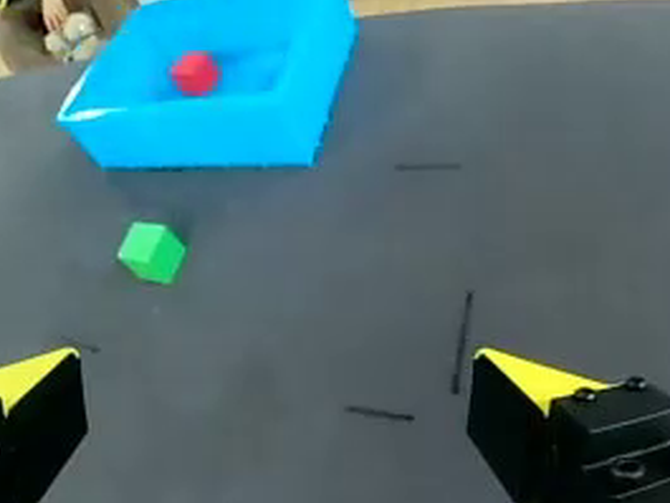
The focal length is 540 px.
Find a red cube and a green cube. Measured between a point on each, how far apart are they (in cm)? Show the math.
Red cube: at (198, 77), depth ≈ 47.4 cm
Green cube: at (152, 248), depth ≈ 35.2 cm
Offset across the image ≈ 13.9 cm
Depth offset = 47.4 - 35.2 = 12.2 cm
Total distance = √(offset across the image² + depth offset²) = √(13.9² + 12.2²) = 18.5 cm
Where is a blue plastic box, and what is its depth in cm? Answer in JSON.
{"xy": [241, 127], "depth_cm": 37.0}
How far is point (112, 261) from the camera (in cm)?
40.1
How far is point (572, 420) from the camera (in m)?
0.067
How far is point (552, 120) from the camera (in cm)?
33.0
